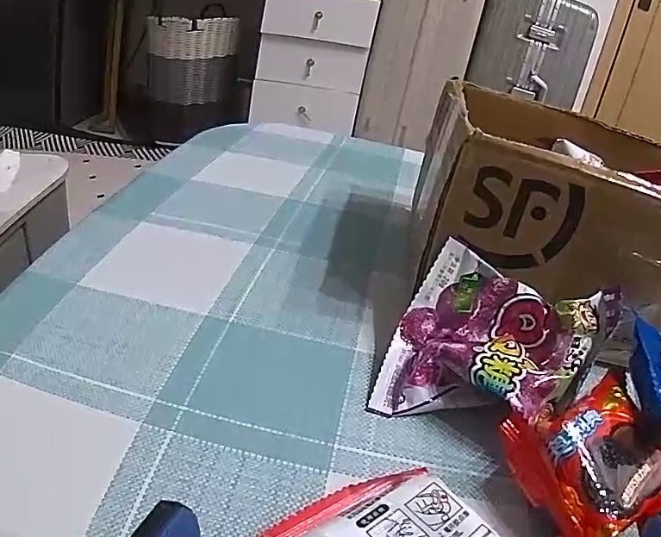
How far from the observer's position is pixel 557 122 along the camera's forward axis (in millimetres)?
412

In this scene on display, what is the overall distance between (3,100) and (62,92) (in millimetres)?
334

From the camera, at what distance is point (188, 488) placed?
19.8 centimetres

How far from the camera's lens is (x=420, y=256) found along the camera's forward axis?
12.09 inches

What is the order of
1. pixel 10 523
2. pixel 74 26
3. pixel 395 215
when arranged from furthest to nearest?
pixel 74 26, pixel 395 215, pixel 10 523

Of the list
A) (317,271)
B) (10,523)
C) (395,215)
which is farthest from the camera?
(395,215)

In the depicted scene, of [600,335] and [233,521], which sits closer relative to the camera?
[233,521]

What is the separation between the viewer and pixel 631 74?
7.784 feet

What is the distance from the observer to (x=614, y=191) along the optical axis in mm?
254

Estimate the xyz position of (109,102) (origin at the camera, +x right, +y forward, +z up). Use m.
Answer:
(-1.000, 2.161, 0.765)

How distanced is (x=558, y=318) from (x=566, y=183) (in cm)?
7.2

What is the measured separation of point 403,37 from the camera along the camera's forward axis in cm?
186.9

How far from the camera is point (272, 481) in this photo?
207 millimetres

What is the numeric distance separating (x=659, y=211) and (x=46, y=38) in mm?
2303

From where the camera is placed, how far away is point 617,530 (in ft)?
0.555

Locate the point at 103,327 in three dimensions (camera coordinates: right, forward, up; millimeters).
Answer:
(-128, 277, -29)

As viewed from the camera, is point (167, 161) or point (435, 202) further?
point (167, 161)

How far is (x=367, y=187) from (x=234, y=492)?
357 mm

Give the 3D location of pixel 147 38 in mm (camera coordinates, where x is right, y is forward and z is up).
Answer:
(-780, 1976, 968)

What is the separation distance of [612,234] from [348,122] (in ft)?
6.203

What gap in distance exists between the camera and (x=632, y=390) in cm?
22.0

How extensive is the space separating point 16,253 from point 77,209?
1032mm

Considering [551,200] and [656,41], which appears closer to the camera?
[551,200]
